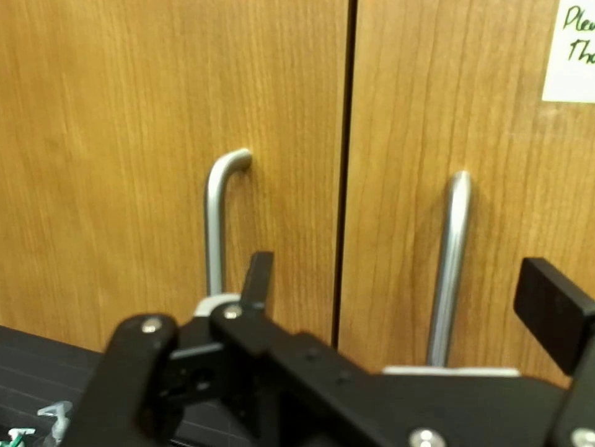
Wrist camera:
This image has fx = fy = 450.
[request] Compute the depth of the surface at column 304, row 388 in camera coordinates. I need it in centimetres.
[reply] 8.3 centimeters.
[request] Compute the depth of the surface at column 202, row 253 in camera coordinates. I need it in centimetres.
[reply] 25.1 centimeters.
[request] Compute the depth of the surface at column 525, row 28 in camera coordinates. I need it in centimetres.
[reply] 16.1 centimeters.
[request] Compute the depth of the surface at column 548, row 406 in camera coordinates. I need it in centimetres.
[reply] 8.5 centimeters.
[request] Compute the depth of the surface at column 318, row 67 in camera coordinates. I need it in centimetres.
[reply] 19.4 centimeters.
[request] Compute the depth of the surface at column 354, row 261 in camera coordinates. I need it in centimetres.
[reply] 21.6 centimeters.
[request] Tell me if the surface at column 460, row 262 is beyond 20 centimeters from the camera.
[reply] No.
